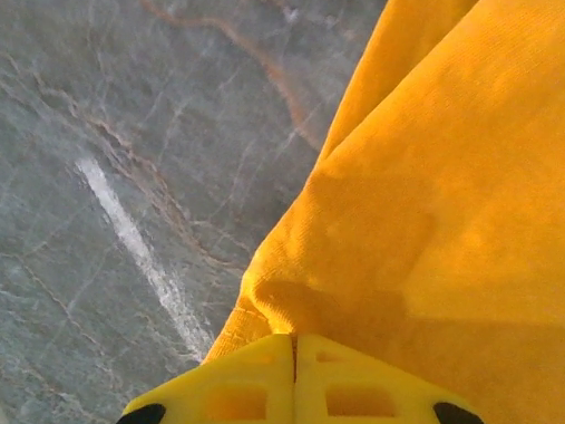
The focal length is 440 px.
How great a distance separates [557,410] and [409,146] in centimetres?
7.1

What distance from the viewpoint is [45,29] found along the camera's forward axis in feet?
0.39

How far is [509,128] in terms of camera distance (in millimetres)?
99

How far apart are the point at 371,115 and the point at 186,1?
2.34 inches

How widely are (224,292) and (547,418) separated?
3.27 inches

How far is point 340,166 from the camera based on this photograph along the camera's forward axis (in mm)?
103

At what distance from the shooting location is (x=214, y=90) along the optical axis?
0.12m

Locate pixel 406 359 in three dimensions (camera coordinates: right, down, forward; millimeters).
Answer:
(30, 35, 105)

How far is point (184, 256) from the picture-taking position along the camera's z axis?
11.6 centimetres

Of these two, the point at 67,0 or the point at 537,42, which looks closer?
the point at 537,42

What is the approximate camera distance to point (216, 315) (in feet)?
0.38

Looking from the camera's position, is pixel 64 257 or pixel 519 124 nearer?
pixel 519 124

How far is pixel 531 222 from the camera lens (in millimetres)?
101

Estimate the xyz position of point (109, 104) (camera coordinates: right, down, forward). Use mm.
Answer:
(-47, -29, 118)

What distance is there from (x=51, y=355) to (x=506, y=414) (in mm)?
117

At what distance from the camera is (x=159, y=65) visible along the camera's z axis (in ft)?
0.38

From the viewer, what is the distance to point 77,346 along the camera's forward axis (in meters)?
0.12

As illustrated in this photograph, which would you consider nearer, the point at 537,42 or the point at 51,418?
the point at 537,42

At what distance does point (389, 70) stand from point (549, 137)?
41 millimetres

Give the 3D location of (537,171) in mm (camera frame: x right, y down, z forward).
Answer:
(60, -10, 100)

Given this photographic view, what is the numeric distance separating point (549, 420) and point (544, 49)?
0.282ft
